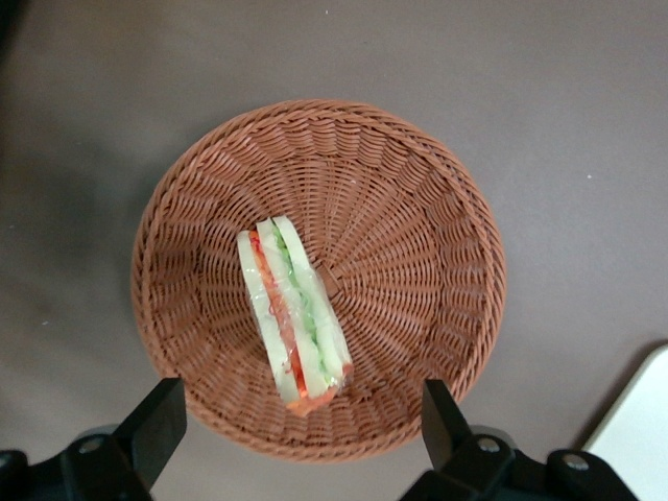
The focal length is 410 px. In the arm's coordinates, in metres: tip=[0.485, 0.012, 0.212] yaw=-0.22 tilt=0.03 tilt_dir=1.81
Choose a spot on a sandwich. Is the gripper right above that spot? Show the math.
Sandwich: pixel (295, 319)
Where the gripper would land: (320, 306)
Gap right in the picture ≈ -0.016 m
Gap up in the picture ≈ -0.007 m
Picture right, in the arm's axes = (cos(yaw), sin(yaw)) = (cos(-0.22), sin(-0.22)) = (0.976, -0.218)
Picture up, in the arm's axes = (-sin(yaw), cos(yaw)) = (0.218, 0.976)
Move = gap right × picture right + gap up × picture up = -0.016 × (0.976, -0.218) + (-0.007) × (0.218, 0.976) = (-0.017, -0.003) m
Target = tip + move = (0.485, 0.012) + (-0.017, -0.003) = (0.468, 0.009) m
Length of the move = √((-0.017)² + (-0.003)²) = 0.017 m
Lined up (within 0.02 m)? 0.017 < 0.02, so yes
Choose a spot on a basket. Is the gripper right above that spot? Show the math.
Basket: pixel (419, 209)
Where the gripper would land: (320, 306)
Gap right in the picture ≈ 0.082 m
Gap up in the picture ≈ 0.065 m
Picture right, in the arm's axes = (cos(yaw), sin(yaw)) = (cos(-0.22), sin(-0.22)) = (0.976, -0.218)
Picture up, in the arm's axes = (-sin(yaw), cos(yaw)) = (0.218, 0.976)
Move = gap right × picture right + gap up × picture up = 0.082 × (0.976, -0.218) + 0.065 × (0.218, 0.976) = (0.094, 0.046) m
Target = tip + move = (0.485, 0.012) + (0.094, 0.046) = (0.579, 0.058) m
Length of the move = √(0.094² + 0.046²) = 0.105 m
Lined up (within 0.02 m)? 0.105 ≥ 0.02, so no
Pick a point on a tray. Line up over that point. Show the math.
Tray: pixel (639, 438)
Where the gripper would land: (320, 306)
Gap right in the picture ≈ 0.302 m
Gap up in the picture ≈ -0.158 m
Picture right, in the arm's axes = (cos(yaw), sin(yaw)) = (cos(-0.22), sin(-0.22)) = (0.976, -0.218)
Picture up, in the arm's axes = (-sin(yaw), cos(yaw)) = (0.218, 0.976)
Move = gap right × picture right + gap up × picture up = 0.302 × (0.976, -0.218) + (-0.158) × (0.218, 0.976) = (0.260, -0.220) m
Target = tip + move = (0.485, 0.012) + (0.260, -0.220) = (0.745, -0.208) m
Length of the move = √(0.260² + (-0.220)²) = 0.341 m
Already lined up (within 0.02 m)? 0.341 ≥ 0.02, so no
